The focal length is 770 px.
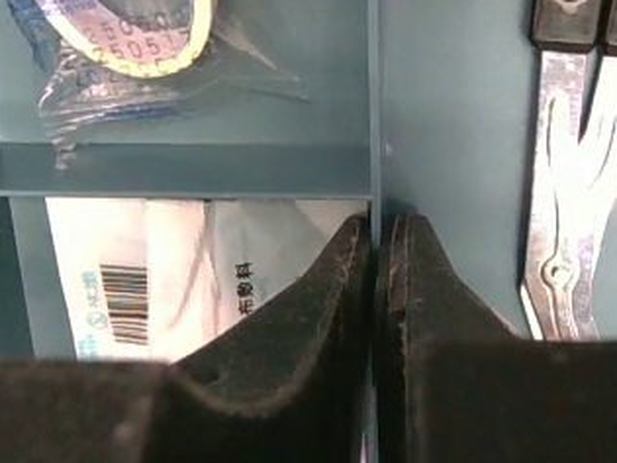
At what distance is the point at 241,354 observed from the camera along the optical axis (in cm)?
8.2

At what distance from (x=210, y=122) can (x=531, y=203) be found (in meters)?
0.063

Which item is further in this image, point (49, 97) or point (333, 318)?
point (49, 97)

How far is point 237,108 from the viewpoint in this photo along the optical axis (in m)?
0.143

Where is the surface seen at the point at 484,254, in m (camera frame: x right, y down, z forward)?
(0.036, 0.005, 0.154)

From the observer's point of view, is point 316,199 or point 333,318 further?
point 316,199

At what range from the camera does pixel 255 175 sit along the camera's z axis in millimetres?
139

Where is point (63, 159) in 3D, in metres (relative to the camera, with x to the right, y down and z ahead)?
(-0.043, -0.013, 0.144)

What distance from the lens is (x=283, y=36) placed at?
0.137m

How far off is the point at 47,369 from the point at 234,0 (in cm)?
10.6

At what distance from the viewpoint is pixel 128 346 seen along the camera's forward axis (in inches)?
6.31

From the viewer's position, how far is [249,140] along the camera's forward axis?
146mm

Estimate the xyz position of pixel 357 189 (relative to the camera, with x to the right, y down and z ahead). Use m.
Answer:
(0.009, -0.007, 0.134)

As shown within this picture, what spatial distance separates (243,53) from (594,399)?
4.46 inches

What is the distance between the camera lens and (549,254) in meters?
0.150

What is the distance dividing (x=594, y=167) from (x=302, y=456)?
0.100 meters

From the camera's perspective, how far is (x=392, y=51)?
13.7 centimetres

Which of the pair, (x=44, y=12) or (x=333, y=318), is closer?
(x=333, y=318)

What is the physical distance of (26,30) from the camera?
0.133m

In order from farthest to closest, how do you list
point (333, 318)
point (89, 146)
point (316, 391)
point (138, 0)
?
1. point (89, 146)
2. point (138, 0)
3. point (333, 318)
4. point (316, 391)

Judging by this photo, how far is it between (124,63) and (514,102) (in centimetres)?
6.9

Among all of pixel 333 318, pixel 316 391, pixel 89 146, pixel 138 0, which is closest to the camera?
pixel 316 391
